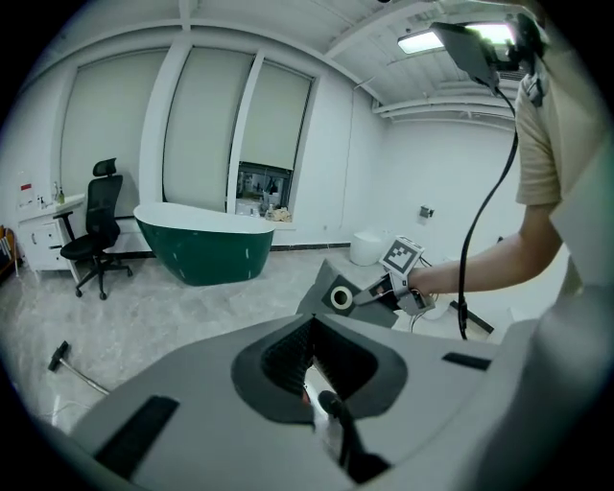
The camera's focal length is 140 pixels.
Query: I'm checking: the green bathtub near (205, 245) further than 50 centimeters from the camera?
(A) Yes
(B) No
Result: A
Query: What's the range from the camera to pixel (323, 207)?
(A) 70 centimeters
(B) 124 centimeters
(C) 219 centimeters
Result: C
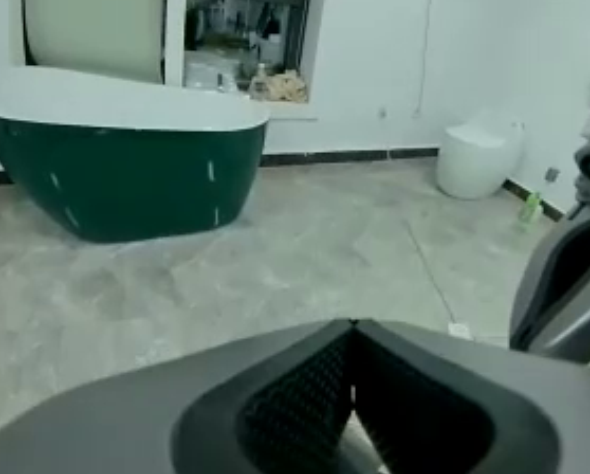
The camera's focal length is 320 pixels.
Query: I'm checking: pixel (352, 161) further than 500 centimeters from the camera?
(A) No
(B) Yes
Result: A
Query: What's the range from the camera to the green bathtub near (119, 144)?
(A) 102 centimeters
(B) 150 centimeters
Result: A
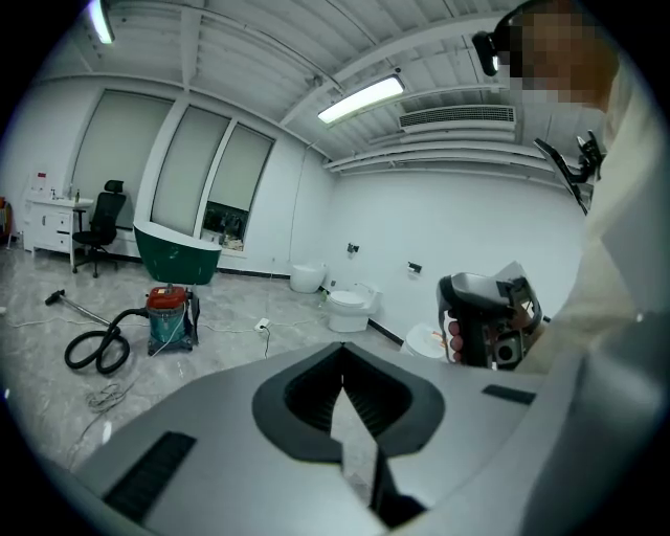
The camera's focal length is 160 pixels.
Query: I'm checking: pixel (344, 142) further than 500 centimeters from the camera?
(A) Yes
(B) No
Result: B
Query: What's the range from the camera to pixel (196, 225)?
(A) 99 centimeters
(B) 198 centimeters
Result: B
